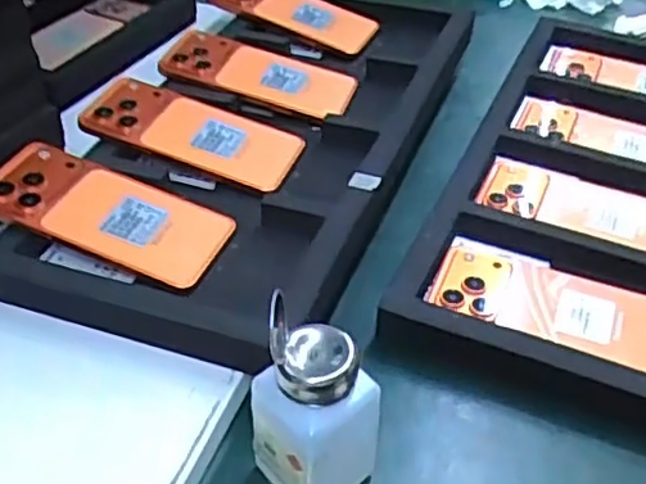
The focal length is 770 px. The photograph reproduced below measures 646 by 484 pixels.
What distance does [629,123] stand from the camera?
73.5 centimetres

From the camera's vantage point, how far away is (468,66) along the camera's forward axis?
0.83 metres

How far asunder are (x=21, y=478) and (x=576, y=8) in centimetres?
81.4

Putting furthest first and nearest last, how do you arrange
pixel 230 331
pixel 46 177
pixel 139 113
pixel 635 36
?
pixel 635 36 → pixel 139 113 → pixel 46 177 → pixel 230 331

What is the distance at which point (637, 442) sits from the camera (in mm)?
478

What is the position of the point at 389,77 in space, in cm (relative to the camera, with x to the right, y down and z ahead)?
(6.2, -15.3, 72.0)

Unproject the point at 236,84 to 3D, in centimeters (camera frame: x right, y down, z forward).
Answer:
(-7.5, -13.7, 67.4)

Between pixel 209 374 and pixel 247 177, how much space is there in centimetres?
17.8

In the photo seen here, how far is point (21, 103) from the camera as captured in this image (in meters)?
0.56

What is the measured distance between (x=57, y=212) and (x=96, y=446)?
17.1cm

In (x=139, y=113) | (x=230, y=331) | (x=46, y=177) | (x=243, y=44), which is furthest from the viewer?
(x=243, y=44)

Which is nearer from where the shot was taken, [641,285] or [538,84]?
[641,285]

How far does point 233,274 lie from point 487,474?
0.21 metres

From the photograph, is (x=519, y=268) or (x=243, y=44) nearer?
(x=519, y=268)

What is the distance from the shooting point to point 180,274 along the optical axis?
0.52 m

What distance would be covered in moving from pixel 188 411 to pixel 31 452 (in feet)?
0.29

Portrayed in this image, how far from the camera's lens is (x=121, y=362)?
19.27 inches

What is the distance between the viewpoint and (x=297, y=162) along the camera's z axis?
2.054ft

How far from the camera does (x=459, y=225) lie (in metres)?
0.60

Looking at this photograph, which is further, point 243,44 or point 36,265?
point 243,44

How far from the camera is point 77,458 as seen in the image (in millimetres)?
430

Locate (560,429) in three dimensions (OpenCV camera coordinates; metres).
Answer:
(0.154, 0.121, 0.487)

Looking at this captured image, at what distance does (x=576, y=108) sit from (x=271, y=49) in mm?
301
